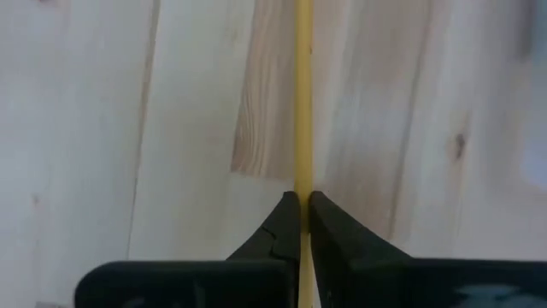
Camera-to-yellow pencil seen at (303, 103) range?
~4.9 inches
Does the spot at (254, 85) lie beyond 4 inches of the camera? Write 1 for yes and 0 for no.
1
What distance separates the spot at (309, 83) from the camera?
~4.9 inches
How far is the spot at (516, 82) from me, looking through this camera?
~4.8 inches
